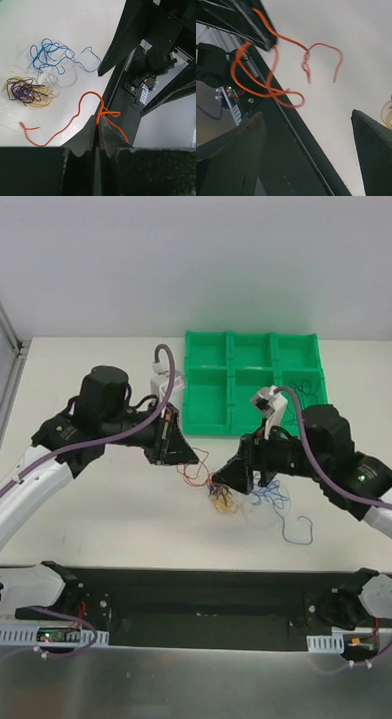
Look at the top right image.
Operator: Say the depth of the desk at pixel (378,14). (in m) Number only.
Robot: 0.389
Operator: What's the range from the camera to the point at (269,94)? (in m) Number only.
Robot: 0.512
Operator: Compute the depth of the point at (223,53) in camera coordinates. (in m) Number only.
Robot: 0.483
Operator: What's the range from the camera to the point at (226,93)? (in m) Number only.
Robot: 0.612
Operator: ok so the point at (229,175) and the point at (197,4), which one is further away from the camera in this shot
Robot: point at (197,4)
